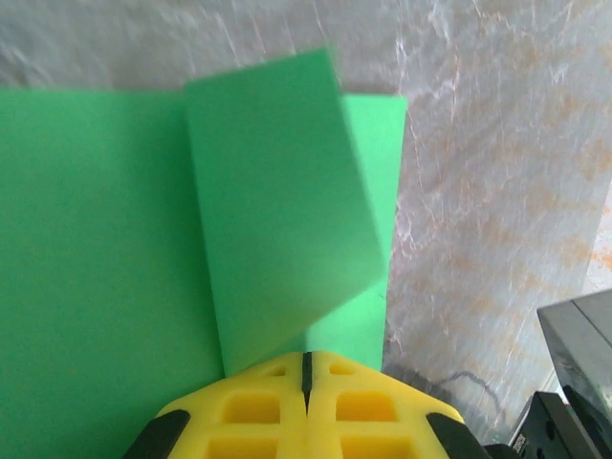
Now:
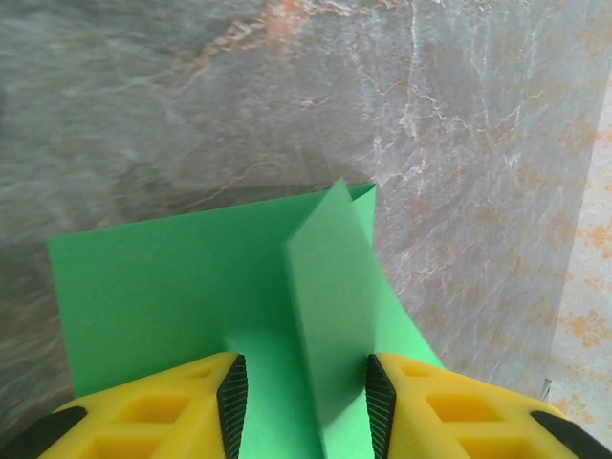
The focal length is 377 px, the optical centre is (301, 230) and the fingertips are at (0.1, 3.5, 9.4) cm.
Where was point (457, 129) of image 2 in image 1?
[498, 31]
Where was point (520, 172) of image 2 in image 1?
[566, 89]
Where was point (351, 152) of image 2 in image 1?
[367, 59]
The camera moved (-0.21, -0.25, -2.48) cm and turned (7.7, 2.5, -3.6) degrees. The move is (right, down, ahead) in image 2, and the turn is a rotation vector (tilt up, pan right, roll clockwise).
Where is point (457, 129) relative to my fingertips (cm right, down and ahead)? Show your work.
In image 1: (498, 31)
Lens distortion: small
With the camera's turn undone = (498, 31) rotated by (-7.7, -2.5, 3.6) degrees = (477, 106)
Disparity in y = 106 - 129 = -23 px
Pixels from centre = 106 - 230 = -124 px
Depth = (focal length * move down - pixels from centre * move ahead) / disparity = (377 * (-0.25) - (-124) * (-2.48)) / (-23) = (-94.25 - 307.52) / (-23) = -401.77 / (-23) = 17.5 cm
Right of the camera = (x - centre x) * depth / focal length = (457 - 301) * 17.5 / 377 = 7.2 cm
Down from the camera = (y - centre y) * depth / focal length = (129 - 230) * 17.5 / 377 = -4.7 cm
Offset = (right, down, depth) - fingertips = (7.2, -4.7, 17.5) - (0.1, 3.5, 9.4) = (7.1, -8.2, 8.1) cm
If I closed now, would that point be between the fingertips? no
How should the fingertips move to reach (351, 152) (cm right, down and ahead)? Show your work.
In image 1: (367, 59)
Lens distortion: small
With the camera's turn undone = (367, 59) rotated by (-7.7, -2.5, 3.6) degrees = (356, 121)
Disparity in y = 121 - 152 = -31 px
Pixels from centre = 121 - 230 = -109 px
Depth = (focal length * move down - pixels from centre * move ahead) / disparity = (377 * (-0.25) - (-109) * (-2.48)) / (-31) = (-94.25 - 270.32) / (-31) = -364.57 / (-31) = 11.8 cm
Right of the camera = (x - centre x) * depth / focal length = (351 - 301) * 11.8 / 377 = 1.6 cm
Down from the camera = (y - centre y) * depth / focal length = (152 - 230) * 11.8 / 377 = -2.4 cm
Offset = (right, down, depth) - fingertips = (1.6, -2.4, 11.8) - (0.1, 3.5, 9.4) = (1.5, -5.9, 2.4) cm
If I closed now, would that point be between the fingertips? no
